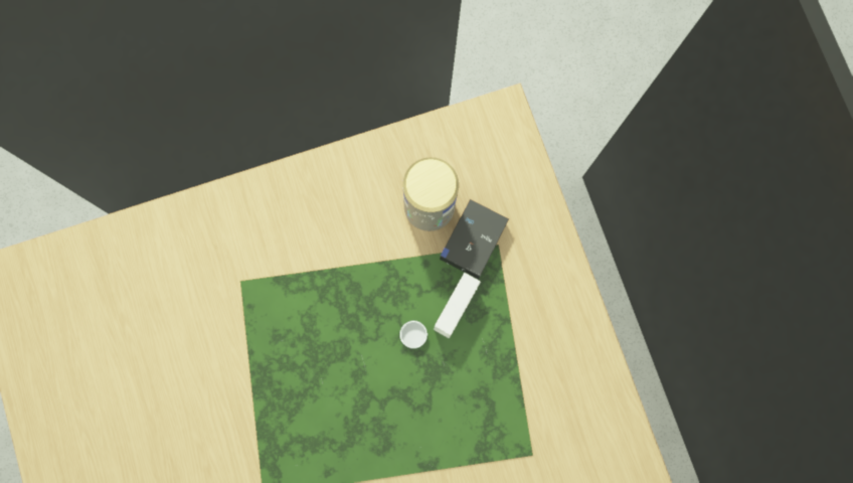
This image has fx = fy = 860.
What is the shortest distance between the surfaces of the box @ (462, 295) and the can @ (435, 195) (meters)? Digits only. 0.071
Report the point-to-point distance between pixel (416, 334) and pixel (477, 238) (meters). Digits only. 0.143
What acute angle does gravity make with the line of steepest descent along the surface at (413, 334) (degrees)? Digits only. 90
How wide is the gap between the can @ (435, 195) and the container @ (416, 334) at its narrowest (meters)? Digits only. 0.119
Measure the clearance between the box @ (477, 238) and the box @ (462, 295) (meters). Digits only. 0.009
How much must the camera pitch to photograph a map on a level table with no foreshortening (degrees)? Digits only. 11
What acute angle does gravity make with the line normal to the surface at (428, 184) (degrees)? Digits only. 0
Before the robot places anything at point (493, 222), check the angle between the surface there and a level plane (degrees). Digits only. 0
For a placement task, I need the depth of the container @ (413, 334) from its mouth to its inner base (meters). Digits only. 0.012
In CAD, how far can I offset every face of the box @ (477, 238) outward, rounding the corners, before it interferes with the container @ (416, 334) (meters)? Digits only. 0.085
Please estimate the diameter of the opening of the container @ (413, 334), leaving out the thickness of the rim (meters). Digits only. 0.031
